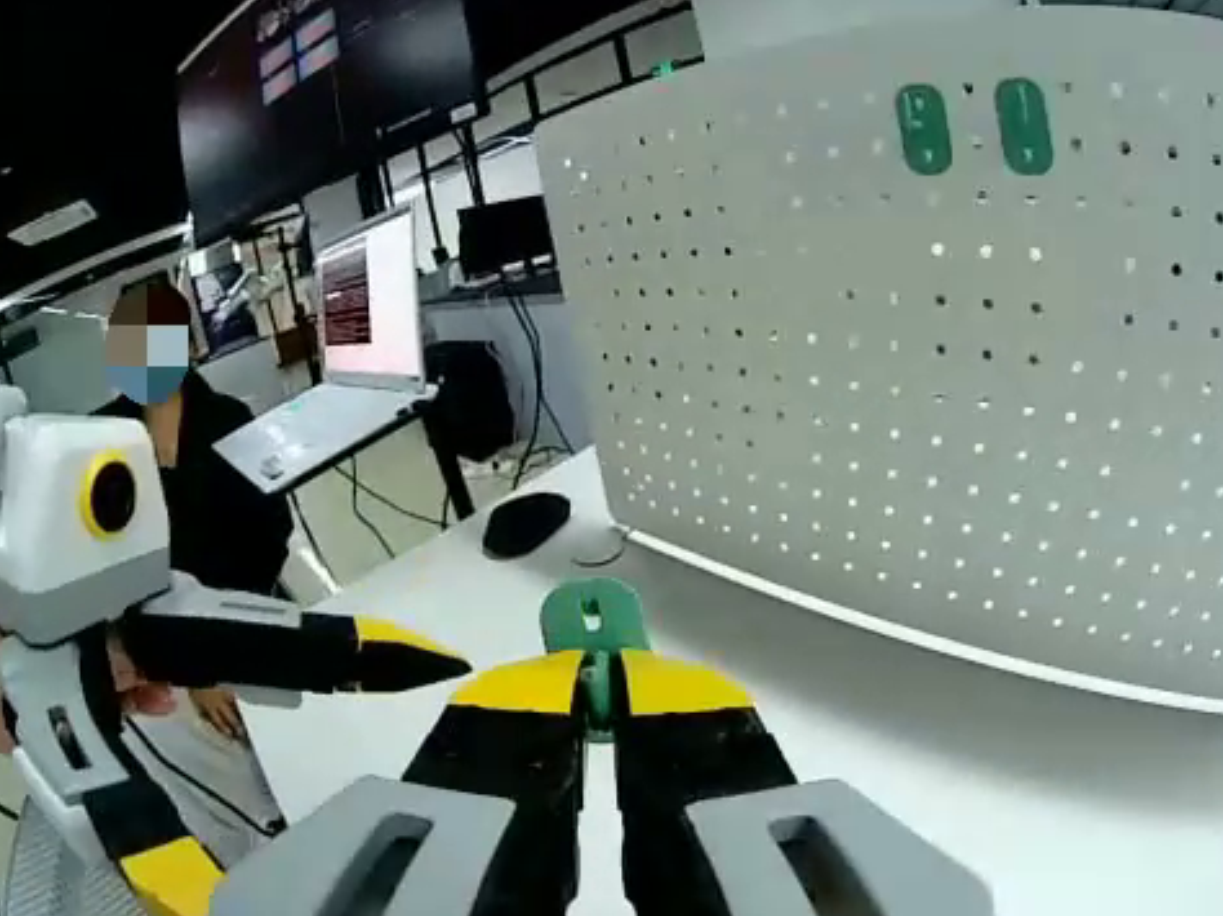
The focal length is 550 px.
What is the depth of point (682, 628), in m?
0.38
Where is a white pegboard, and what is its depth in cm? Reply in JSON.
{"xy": [1051, 419], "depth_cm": 19.8}
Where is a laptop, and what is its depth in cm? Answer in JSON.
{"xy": [372, 383], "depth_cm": 75.9}
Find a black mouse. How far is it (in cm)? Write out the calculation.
Position in the image: (535, 517)
Endpoints: (482, 539), (568, 511)
Apparent size = sqrt((568 - 482)**2 + (539 - 511)**2) = 90 px
Actual size ~ 9.2 cm
Distance from the camera = focal length * actual size / apparent size = 550 * 9.2 / 90 = 56.2 cm
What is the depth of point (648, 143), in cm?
32.6
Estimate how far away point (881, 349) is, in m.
0.26
